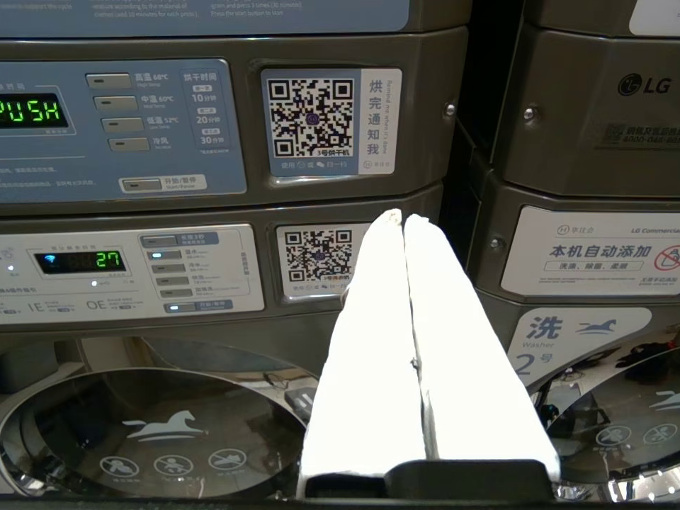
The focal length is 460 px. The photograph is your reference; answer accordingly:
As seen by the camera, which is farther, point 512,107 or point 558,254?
point 558,254

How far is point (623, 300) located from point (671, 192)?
0.452 feet

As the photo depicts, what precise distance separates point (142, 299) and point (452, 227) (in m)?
0.33

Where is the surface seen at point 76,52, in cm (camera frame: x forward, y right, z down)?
(30.3, -16.8, -12.9)

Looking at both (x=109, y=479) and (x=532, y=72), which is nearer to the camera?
(x=532, y=72)

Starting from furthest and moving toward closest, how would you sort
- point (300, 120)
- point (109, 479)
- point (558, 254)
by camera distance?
point (109, 479) > point (558, 254) > point (300, 120)

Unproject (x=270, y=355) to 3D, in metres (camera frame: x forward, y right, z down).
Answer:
(0.515, -0.075, 0.109)

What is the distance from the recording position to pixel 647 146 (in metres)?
0.37

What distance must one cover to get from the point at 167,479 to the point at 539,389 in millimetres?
550

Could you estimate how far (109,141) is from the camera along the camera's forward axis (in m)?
0.34

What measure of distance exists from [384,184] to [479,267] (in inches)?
6.53

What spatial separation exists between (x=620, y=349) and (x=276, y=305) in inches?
16.80

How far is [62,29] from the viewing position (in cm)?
29.4

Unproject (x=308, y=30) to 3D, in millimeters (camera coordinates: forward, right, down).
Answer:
(307, -20, -147)

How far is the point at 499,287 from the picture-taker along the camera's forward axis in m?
0.49

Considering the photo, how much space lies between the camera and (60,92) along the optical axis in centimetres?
31.8

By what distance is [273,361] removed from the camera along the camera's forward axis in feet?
1.75

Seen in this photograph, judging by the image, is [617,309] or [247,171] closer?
[247,171]

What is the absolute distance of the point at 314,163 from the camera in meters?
0.37

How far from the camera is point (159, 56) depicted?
1.005 ft

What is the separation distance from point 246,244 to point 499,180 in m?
0.24

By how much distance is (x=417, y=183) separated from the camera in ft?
1.31

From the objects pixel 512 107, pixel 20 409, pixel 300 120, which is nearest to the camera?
pixel 300 120
